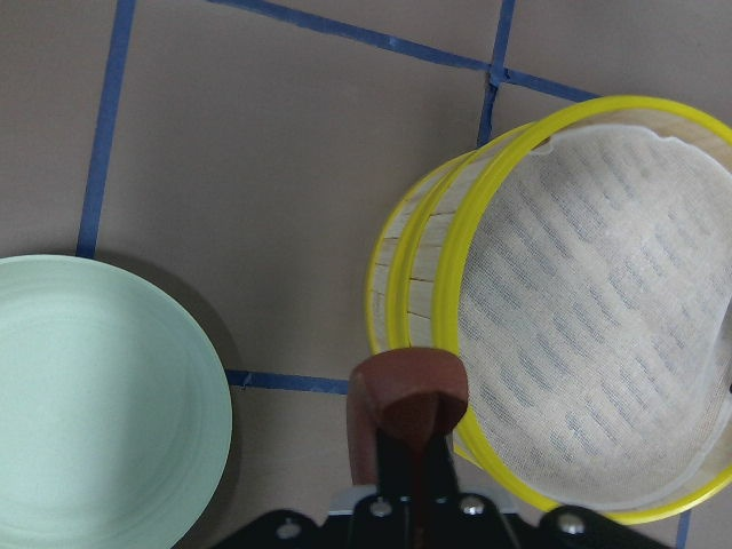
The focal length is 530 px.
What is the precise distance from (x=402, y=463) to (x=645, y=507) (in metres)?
0.22

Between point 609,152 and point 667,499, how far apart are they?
192mm

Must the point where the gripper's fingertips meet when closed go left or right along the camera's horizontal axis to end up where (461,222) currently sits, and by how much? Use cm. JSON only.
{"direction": "right", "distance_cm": 3.0}

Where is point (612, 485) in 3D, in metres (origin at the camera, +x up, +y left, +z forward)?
(-0.120, -0.140, 0.304)

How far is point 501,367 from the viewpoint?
29.2 centimetres

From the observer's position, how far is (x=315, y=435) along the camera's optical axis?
14.17 inches

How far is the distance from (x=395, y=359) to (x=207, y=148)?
0.736 ft

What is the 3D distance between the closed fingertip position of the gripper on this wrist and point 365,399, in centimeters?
2.4

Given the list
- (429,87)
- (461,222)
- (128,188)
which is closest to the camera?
(461,222)

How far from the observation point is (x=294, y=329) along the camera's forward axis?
0.35 m

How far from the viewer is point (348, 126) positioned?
1.158 ft

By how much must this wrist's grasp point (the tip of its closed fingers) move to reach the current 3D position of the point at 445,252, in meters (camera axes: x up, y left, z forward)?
(0.069, -0.023, 0.087)

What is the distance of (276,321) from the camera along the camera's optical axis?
1.144ft

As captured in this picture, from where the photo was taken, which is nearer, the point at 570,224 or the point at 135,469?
the point at 570,224

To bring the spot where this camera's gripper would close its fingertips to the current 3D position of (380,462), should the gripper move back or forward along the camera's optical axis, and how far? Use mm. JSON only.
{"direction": "back", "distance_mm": 19}

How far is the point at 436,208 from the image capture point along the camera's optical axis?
28.4 centimetres

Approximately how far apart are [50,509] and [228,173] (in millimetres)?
231

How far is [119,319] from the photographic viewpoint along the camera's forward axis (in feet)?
1.04

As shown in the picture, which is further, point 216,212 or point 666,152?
point 216,212

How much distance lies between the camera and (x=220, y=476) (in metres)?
0.32

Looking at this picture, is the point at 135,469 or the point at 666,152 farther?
the point at 135,469

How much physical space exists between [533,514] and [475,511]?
294mm

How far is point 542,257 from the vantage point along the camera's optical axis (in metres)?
0.29

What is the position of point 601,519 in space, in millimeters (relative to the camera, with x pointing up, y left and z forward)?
(-50, -47, 108)

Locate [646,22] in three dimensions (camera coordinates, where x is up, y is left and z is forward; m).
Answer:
(0.195, -0.213, 0.405)

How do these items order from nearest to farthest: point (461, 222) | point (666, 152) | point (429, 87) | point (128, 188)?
point (461, 222) < point (666, 152) < point (128, 188) < point (429, 87)
